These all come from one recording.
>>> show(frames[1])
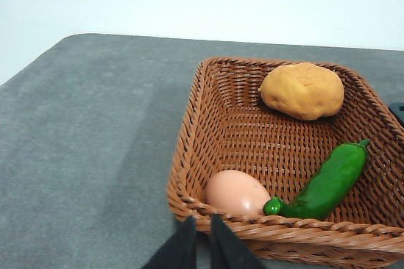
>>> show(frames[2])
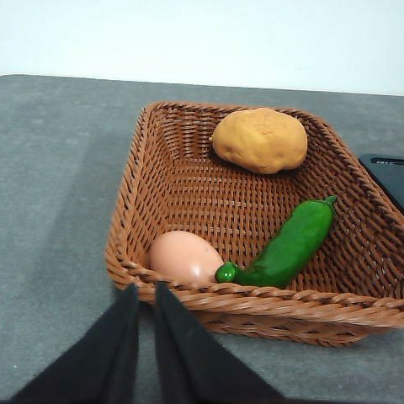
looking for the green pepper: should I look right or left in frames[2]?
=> right
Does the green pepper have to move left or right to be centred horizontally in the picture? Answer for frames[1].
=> left
